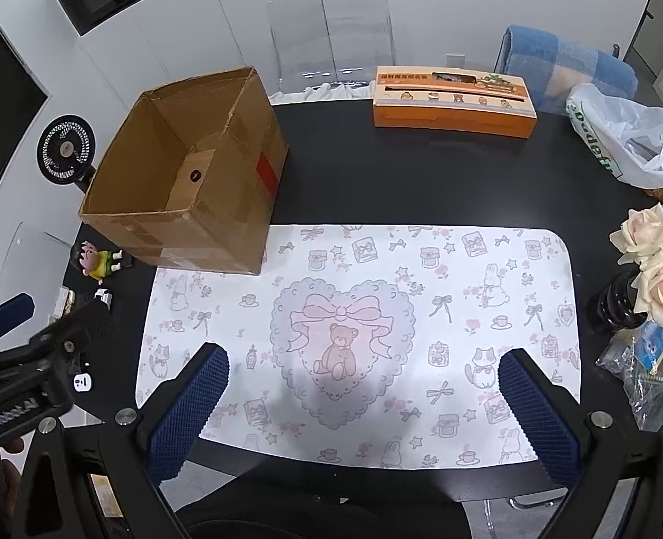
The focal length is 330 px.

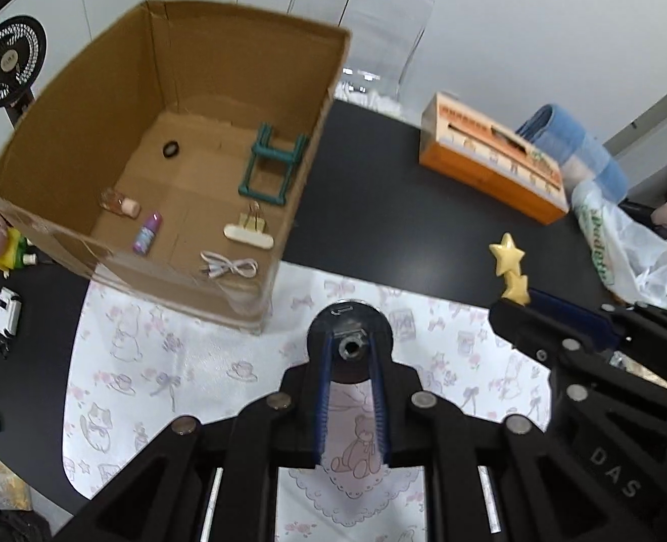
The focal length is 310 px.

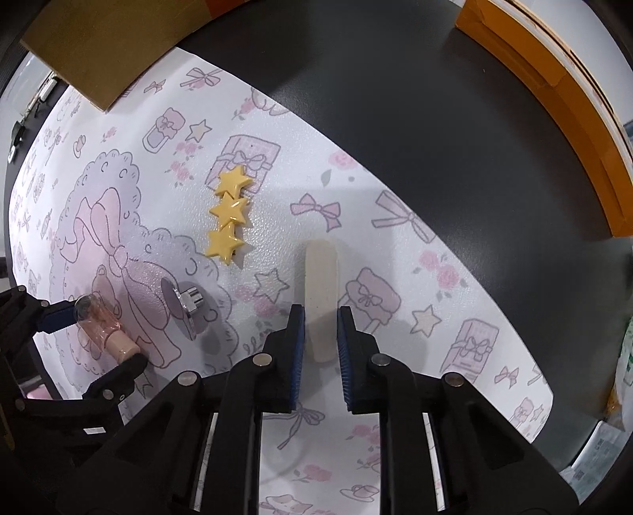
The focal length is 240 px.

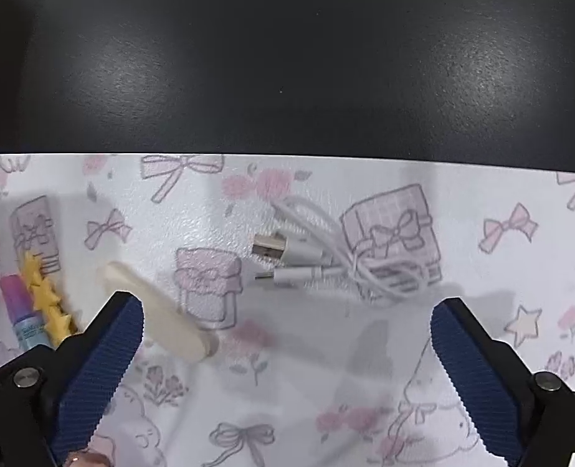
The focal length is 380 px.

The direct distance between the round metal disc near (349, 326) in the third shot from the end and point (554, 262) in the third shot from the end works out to 62.4 centimeters.
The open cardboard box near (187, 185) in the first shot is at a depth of 66.4 centimeters.
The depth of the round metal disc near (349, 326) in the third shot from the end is 12.7 centimeters.
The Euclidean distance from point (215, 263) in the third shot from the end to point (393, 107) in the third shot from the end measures 87.1 centimeters.
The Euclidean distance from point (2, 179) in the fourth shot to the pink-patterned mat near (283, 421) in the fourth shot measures 21.0 centimeters.
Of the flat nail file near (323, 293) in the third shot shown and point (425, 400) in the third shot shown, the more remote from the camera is the flat nail file near (323, 293) in the third shot shown.
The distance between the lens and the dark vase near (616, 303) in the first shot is 35.0 centimeters.
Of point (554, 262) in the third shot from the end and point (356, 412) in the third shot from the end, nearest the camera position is point (356, 412) in the third shot from the end.
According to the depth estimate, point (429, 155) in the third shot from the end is 48.7 centimeters from the camera.
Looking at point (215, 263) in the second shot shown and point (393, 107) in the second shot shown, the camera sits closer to point (215, 263) in the second shot shown.
